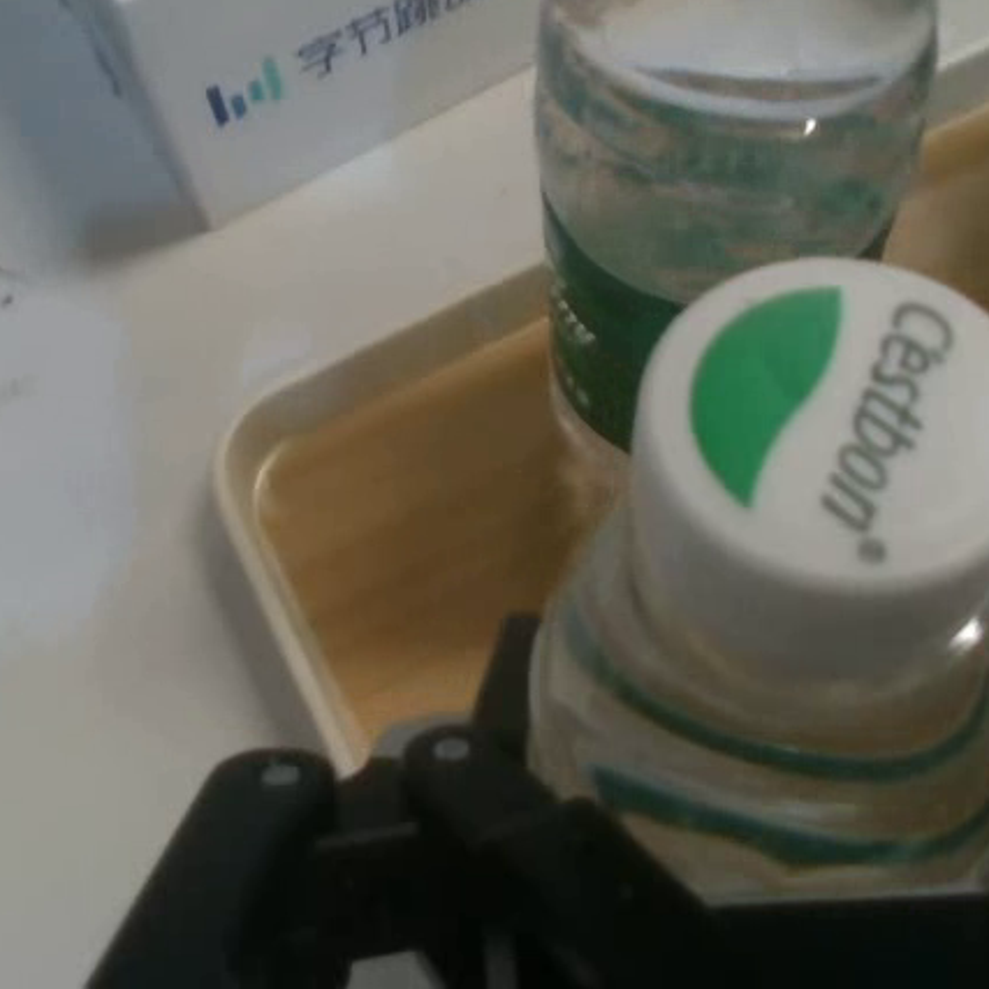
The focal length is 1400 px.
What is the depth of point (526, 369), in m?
0.324
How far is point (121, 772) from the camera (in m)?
0.287
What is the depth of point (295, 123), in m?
0.330
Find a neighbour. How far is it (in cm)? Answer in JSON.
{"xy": [733, 86], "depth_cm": 18.6}
